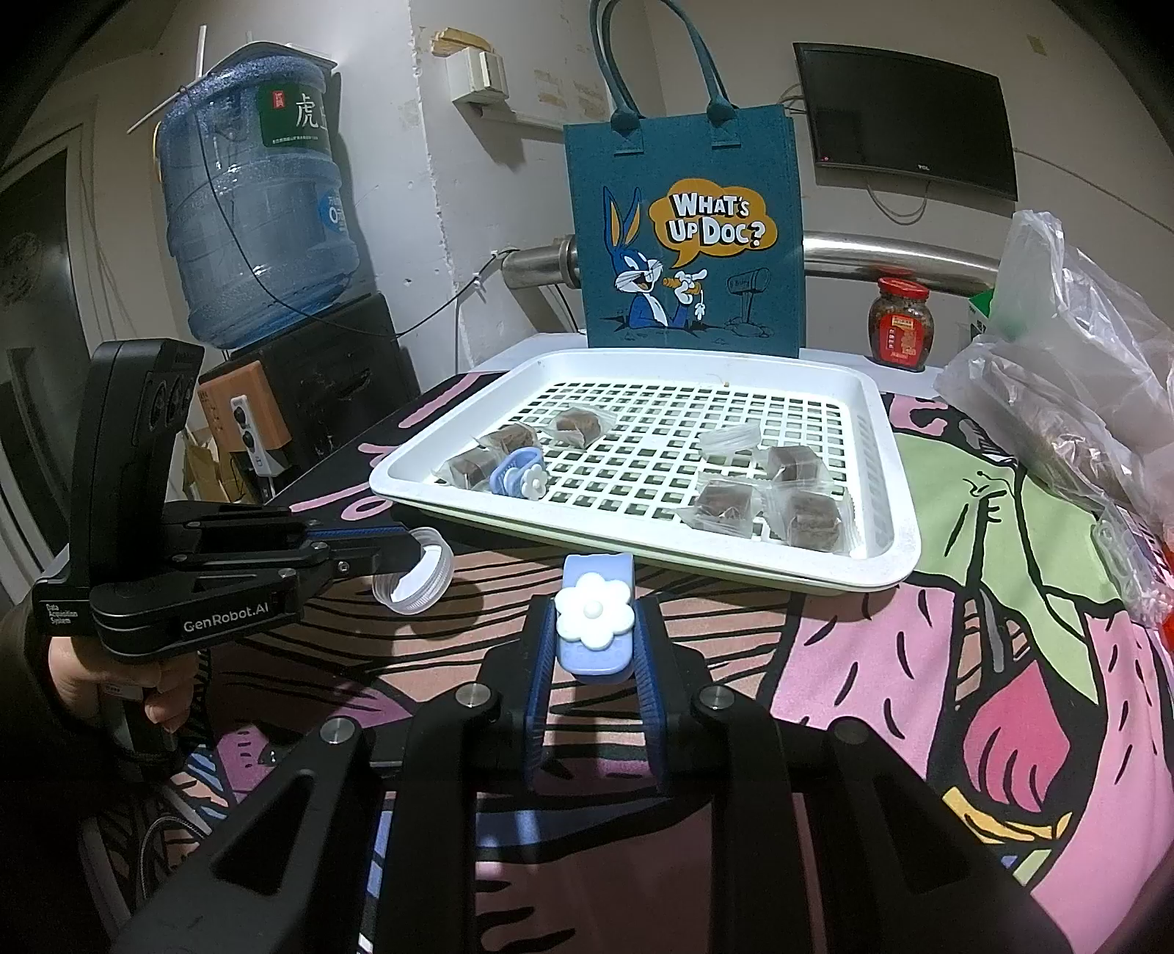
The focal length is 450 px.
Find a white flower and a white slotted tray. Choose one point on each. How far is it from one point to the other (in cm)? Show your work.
White flower: pixel (593, 607), depth ≈ 11.6 cm
White slotted tray: pixel (613, 494), depth ≈ 26.3 cm
Difference in the image plane ≈ 3.2 cm
Depth difference = 26.3 − 11.6 = 14.7 cm
Total distance = √(difference in the image plane² + depth difference²) = √(3.2² + 14.7²) = 15.0 cm
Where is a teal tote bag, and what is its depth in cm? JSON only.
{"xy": [687, 207], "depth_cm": 42.0}
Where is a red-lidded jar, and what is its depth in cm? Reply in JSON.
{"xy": [899, 319], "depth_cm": 39.2}
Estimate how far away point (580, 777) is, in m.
0.139
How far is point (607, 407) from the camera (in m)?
0.371
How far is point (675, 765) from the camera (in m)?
0.064
